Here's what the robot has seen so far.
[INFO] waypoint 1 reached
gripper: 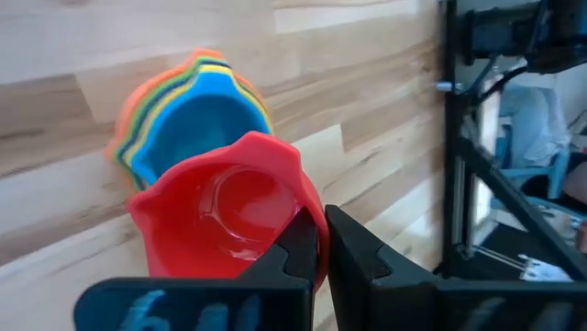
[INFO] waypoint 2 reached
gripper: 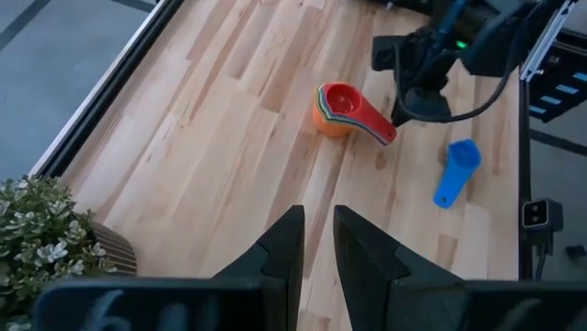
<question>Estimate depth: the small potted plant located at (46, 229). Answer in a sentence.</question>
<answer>The z-distance from the camera to the small potted plant located at (46, 229) is 9.9 inches.</answer>
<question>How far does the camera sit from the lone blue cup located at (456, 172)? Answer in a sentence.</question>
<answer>The camera sees the lone blue cup located at (456, 172) at a depth of 19.8 inches.</answer>
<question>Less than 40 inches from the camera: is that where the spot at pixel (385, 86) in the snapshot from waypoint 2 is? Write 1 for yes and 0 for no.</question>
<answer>1</answer>
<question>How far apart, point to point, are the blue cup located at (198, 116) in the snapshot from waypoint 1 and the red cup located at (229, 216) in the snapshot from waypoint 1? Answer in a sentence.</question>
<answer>The straight-line distance between the blue cup located at (198, 116) in the snapshot from waypoint 1 and the red cup located at (229, 216) in the snapshot from waypoint 1 is 2.2 inches.</answer>
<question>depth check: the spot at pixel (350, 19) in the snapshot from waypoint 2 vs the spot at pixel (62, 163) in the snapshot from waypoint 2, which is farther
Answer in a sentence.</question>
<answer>Of the spot at pixel (350, 19) in the snapshot from waypoint 2 and the spot at pixel (62, 163) in the snapshot from waypoint 2, the more distant from the viewpoint is the spot at pixel (350, 19) in the snapshot from waypoint 2.</answer>
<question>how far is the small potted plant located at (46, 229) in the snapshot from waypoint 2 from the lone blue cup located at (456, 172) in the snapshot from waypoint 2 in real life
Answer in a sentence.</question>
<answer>Taking depth into account, the lone blue cup located at (456, 172) in the snapshot from waypoint 2 and the small potted plant located at (46, 229) in the snapshot from waypoint 2 are 21.7 inches apart.</answer>
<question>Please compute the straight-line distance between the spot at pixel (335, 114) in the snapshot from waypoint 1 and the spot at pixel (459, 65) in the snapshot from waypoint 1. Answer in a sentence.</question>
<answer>The spot at pixel (335, 114) in the snapshot from waypoint 1 and the spot at pixel (459, 65) in the snapshot from waypoint 1 are 8.1 inches apart.</answer>
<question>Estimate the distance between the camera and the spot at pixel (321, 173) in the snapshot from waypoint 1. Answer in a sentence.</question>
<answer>The range from the camera to the spot at pixel (321, 173) in the snapshot from waypoint 1 is 11.6 inches.</answer>
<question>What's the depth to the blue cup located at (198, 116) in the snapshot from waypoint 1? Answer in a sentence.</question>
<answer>The scene depth at the blue cup located at (198, 116) in the snapshot from waypoint 1 is 5.8 inches.</answer>
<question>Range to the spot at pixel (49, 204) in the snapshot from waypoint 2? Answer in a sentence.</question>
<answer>The depth of the spot at pixel (49, 204) in the snapshot from waypoint 2 is 10.2 inches.</answer>
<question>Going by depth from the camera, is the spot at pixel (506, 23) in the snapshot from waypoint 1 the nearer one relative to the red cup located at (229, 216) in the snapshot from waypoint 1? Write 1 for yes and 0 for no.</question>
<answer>0</answer>
